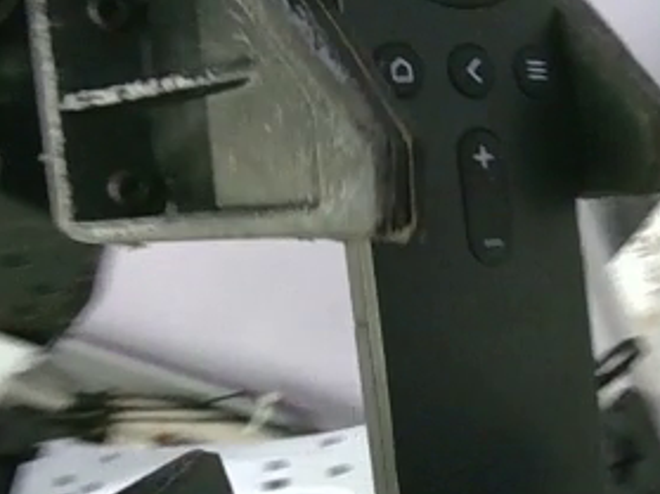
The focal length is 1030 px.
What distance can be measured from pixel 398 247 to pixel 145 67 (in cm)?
6.6

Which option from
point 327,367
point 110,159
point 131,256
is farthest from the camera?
point 327,367

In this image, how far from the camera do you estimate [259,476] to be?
47.3 cm

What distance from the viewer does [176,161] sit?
7.17 inches

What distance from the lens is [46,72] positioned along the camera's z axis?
181 mm

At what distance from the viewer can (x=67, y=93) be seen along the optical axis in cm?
18.1

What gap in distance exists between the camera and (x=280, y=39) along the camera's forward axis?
0.463ft

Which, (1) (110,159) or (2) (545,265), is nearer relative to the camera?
(2) (545,265)

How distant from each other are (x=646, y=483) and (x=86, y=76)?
16.96 inches

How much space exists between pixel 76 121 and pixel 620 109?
91 millimetres

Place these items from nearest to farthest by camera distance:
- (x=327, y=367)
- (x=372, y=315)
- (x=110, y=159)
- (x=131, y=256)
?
(x=372, y=315) → (x=110, y=159) → (x=131, y=256) → (x=327, y=367)

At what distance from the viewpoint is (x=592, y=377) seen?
156mm

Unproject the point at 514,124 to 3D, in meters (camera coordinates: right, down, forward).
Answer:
(0.028, -0.018, 0.154)

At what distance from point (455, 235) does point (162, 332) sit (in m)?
0.69

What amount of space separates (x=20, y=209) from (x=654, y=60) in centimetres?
51.3

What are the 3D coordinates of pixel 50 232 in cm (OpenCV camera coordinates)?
(-7.6, -0.3, 30.1)

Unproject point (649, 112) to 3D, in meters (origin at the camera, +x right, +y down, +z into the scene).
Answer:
(0.046, -0.019, 0.145)

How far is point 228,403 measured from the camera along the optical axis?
85.5cm

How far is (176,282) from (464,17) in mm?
654

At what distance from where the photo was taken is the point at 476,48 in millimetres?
154

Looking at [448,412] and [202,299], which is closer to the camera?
[448,412]

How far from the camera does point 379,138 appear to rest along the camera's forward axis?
5.14 inches

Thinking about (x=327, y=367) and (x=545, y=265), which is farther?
(x=327, y=367)
